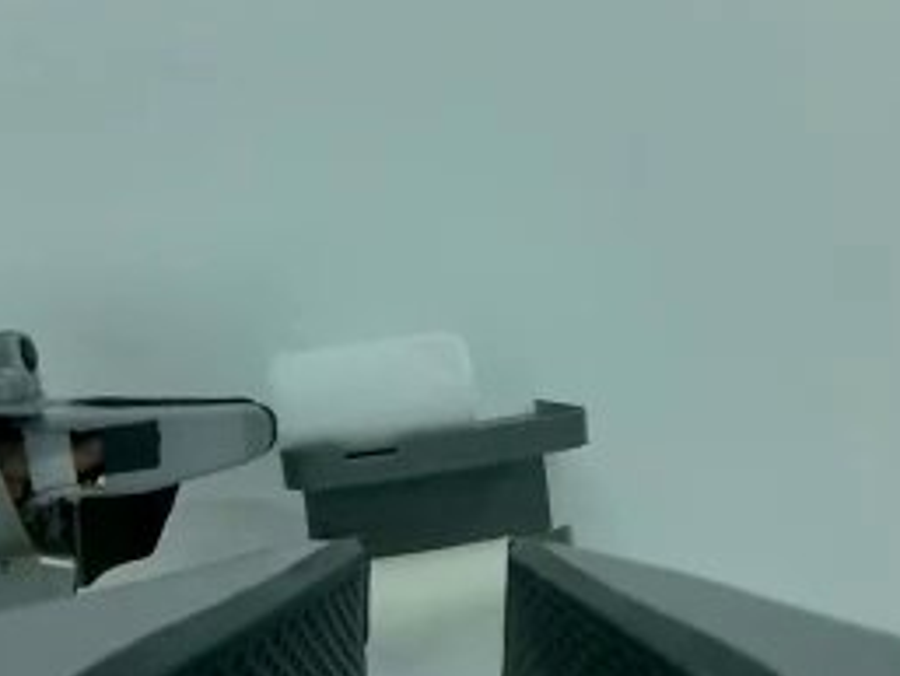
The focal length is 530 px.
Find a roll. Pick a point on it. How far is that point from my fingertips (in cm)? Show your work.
Where the fingertips would meet: at (405, 538), depth: about 10.7 cm
Roll: at (372, 380), depth: about 27.1 cm
Ahead = object depth - fingertip depth = 27.1 - 10.7 = 16.4 cm
Right of the fingertips: about -2.7 cm
Down from the fingertips: about -0.6 cm
Total distance = sqrt(ahead^2 + right^2 + down^2) = sqrt(16.4^2 + (-2.7)^2 + (-0.6)^2) = 16.6 cm
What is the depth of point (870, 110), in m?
0.488
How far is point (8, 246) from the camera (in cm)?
32.6
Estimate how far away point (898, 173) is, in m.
0.481
